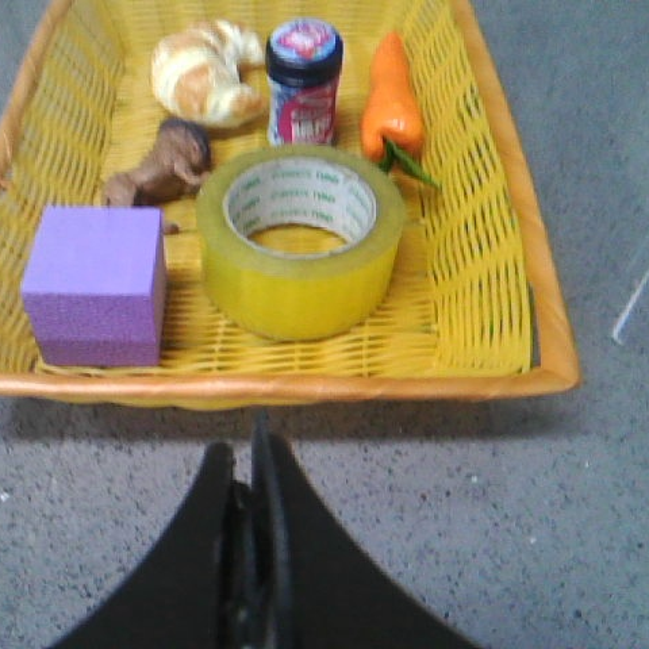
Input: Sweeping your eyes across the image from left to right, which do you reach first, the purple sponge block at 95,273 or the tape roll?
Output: the purple sponge block
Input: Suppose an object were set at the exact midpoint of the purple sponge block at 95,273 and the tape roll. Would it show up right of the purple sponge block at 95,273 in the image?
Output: yes
